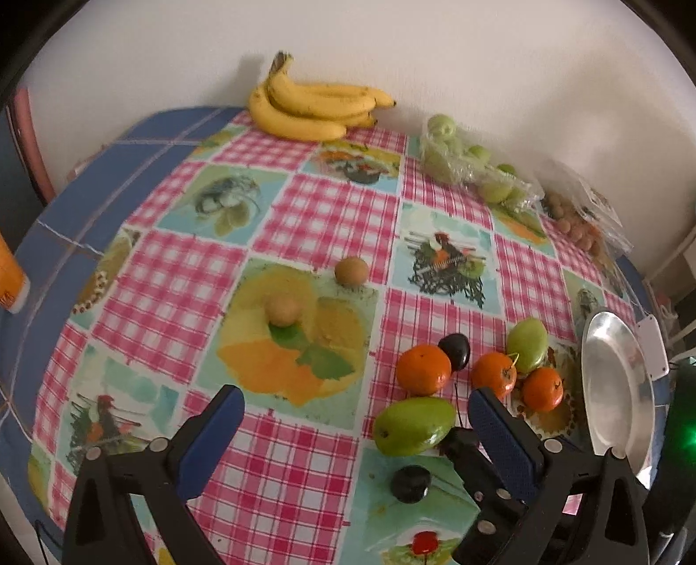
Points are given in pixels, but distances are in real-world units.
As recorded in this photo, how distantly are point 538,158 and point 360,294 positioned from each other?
1.462ft

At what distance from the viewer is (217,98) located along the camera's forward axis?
0.41 metres

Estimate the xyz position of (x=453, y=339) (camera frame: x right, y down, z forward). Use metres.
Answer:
(0.077, 0.040, 0.184)

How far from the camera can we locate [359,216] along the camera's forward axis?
0.27m

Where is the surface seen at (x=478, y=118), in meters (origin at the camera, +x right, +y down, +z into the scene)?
(0.216, -0.285, 0.361)

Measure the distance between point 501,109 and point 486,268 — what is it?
1.011 ft

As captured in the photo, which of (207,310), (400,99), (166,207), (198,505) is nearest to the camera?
(198,505)

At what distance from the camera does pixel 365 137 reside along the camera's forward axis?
38.9 cm

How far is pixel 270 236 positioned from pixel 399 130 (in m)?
0.33

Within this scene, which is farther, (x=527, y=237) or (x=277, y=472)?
(x=527, y=237)

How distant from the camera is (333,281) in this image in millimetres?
224

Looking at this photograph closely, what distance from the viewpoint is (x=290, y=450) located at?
0.15 meters

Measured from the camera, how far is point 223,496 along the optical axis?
118mm

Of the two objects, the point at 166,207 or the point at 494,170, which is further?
the point at 494,170

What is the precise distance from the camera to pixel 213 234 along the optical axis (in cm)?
23.3

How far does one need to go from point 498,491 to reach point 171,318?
24.2cm

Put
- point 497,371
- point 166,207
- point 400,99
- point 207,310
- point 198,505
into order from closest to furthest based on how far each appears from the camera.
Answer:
point 198,505 → point 497,371 → point 207,310 → point 166,207 → point 400,99

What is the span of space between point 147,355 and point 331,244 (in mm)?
185

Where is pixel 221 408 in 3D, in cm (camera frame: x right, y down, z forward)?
(-4.5, 4.3, 8.1)

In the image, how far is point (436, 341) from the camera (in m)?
0.21

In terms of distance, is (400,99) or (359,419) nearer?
(359,419)

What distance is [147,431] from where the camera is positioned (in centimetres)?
13.0

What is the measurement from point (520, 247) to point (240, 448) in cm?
36.3
